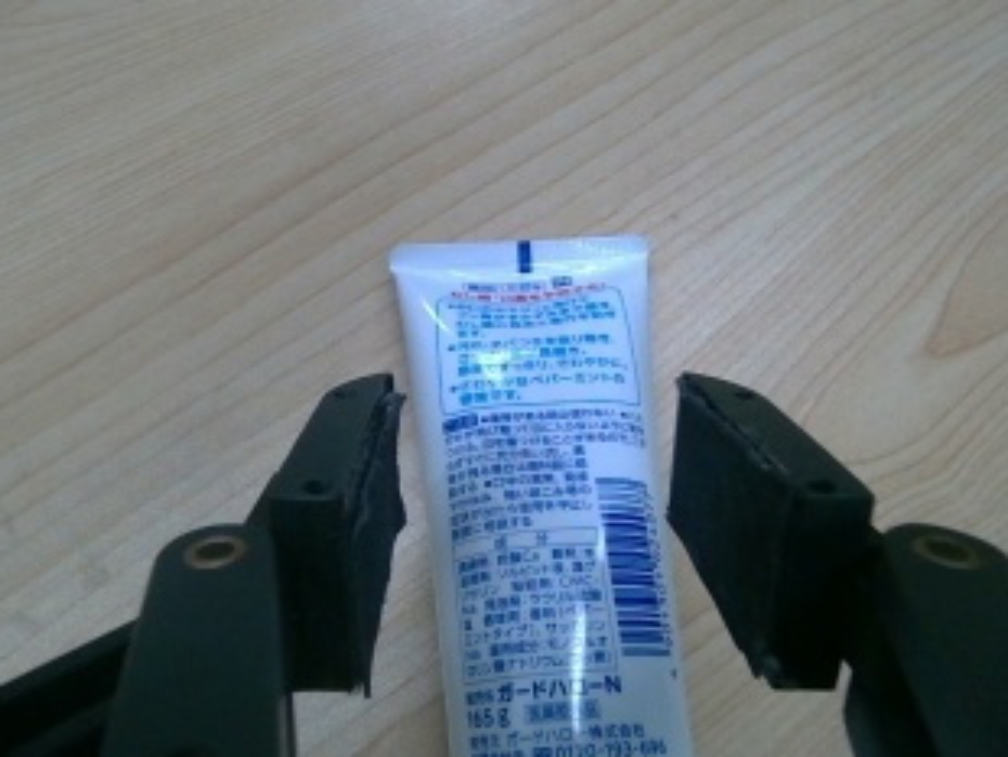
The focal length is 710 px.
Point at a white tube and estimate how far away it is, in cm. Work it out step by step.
Location: (541, 524)
Opposite edges: (431, 522), (651, 502)
Size in pixels = √((651 − 431)² + (522 − 502)²) = 221 px
Real size ≈ 4.3 cm
Depth = focal length × real size / size in pixels = 710 × 4.3 / 221 = 13.8 cm
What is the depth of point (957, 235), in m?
0.18
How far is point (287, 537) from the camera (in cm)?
7.2
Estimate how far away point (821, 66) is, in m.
0.20
